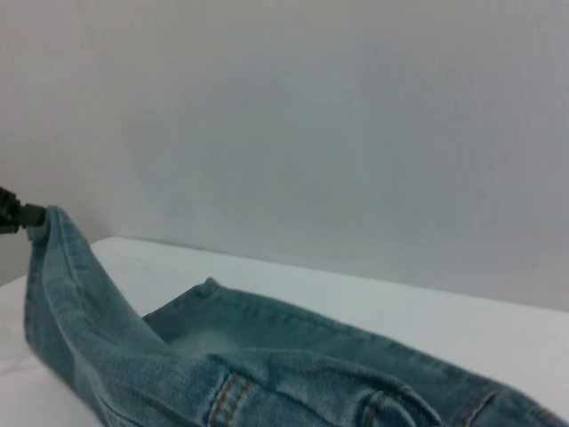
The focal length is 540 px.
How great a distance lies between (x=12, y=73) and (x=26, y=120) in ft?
0.290

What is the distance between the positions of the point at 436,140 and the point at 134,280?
1.525ft

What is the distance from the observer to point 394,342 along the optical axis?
1.458 feet

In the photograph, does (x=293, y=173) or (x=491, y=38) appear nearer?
(x=491, y=38)

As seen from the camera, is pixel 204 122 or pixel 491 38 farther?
pixel 204 122

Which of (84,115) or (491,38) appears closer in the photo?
(491,38)

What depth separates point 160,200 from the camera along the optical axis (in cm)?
79.6

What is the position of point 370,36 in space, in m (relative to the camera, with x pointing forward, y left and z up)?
(0.445, -0.065, 0.146)

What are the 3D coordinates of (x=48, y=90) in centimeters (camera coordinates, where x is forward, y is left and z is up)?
(86.9, 38.7, 19.9)

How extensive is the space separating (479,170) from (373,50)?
13.1 cm

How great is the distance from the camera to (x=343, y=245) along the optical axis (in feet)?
1.884

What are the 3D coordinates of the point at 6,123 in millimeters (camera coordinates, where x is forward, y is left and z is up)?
(1040, 543, 175)

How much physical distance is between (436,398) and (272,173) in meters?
0.311

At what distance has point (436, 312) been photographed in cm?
47.5

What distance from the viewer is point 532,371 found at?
1.230 ft

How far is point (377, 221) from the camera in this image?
52.7 cm

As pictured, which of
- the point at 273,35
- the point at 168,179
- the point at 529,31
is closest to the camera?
the point at 529,31

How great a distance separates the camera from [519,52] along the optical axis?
1.231ft

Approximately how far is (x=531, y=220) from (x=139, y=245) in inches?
24.64

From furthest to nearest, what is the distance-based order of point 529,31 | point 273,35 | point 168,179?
point 168,179 > point 273,35 > point 529,31

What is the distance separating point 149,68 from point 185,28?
0.326 ft

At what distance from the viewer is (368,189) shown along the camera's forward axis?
51.7 centimetres

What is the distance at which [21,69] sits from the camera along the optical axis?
89.8 centimetres
